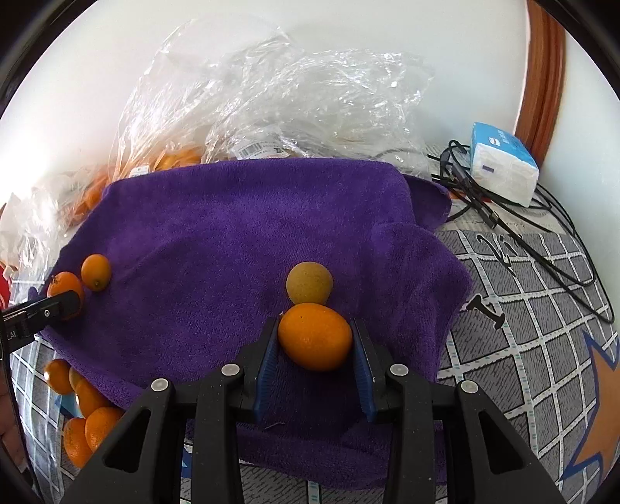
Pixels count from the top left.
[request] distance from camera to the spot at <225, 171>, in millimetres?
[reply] Close to 203mm.
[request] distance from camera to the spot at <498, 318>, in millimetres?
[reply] Close to 119mm.
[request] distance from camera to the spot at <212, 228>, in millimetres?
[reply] Close to 188mm.
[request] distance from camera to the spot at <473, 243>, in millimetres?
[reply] Close to 164mm.
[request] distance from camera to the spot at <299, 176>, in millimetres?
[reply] Close to 195mm.
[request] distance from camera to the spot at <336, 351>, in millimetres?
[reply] Close to 101mm.
